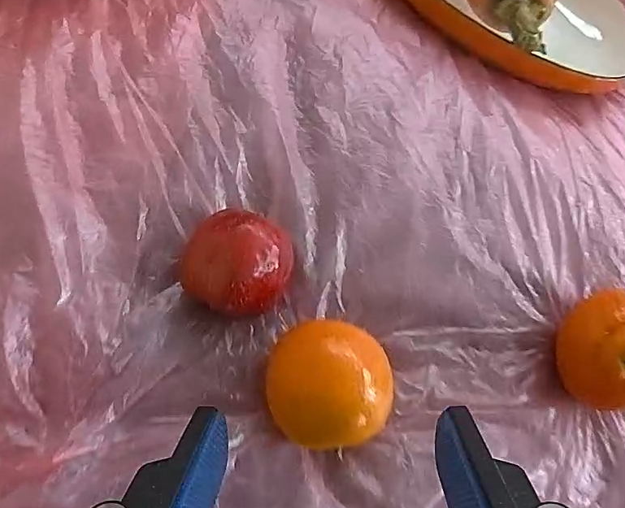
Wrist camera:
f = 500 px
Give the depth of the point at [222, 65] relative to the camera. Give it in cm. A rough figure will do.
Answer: 18
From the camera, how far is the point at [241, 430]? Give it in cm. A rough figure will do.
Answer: 14
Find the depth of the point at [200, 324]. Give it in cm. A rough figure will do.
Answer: 15
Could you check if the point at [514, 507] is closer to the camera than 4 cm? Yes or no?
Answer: No.
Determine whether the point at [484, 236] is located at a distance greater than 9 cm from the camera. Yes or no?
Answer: Yes.
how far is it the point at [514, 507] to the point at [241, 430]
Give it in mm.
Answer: 88
